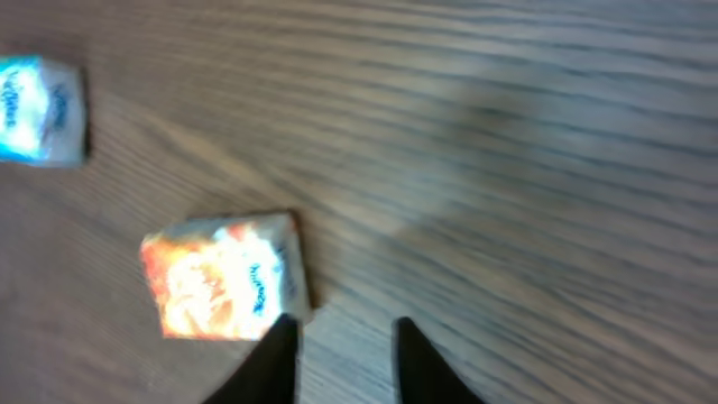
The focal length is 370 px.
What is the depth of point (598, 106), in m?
0.12
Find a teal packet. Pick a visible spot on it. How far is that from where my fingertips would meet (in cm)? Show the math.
Where the fingertips would meet: pixel (355, 333), depth ~ 9.5 cm
Teal packet: pixel (43, 119), depth ~ 18.5 cm
Forward = object depth - fingertip depth = 18.5 - 9.5 = 9.0 cm
Right of the fingertips ~ -16.0 cm
Down from the fingertips ~ -7.6 cm
Distance = sqrt(forward**2 + right**2 + down**2) = sqrt(9.0**2 + (-16.0)**2 + (-7.6)**2) = 19.9 cm
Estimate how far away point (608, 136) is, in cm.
12.2
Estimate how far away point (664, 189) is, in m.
0.12
